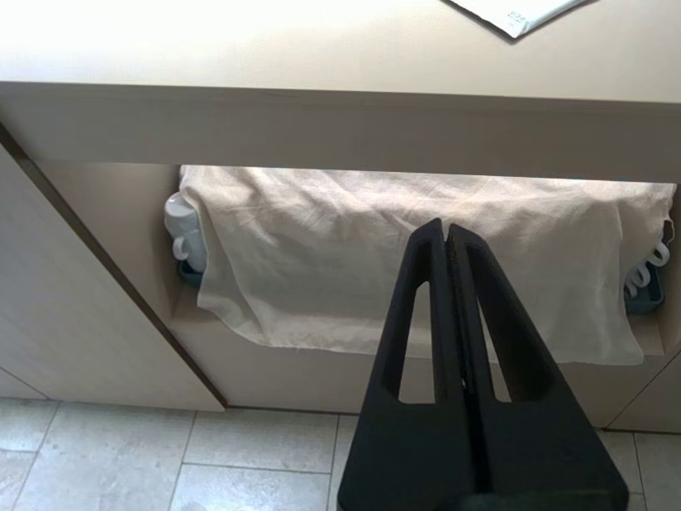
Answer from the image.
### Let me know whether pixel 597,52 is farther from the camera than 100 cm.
no

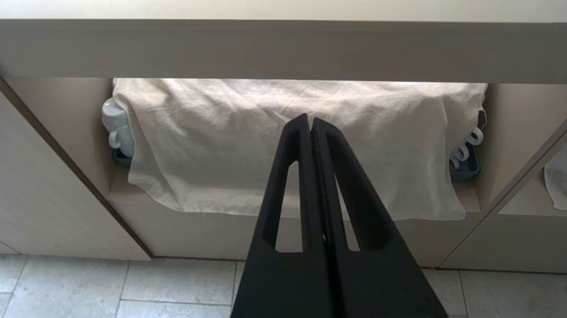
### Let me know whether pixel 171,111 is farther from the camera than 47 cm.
yes

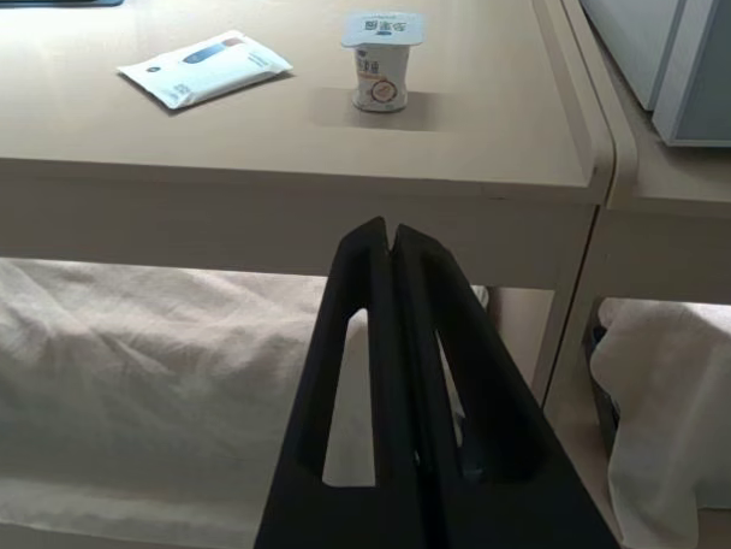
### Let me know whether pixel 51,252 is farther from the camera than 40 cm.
yes

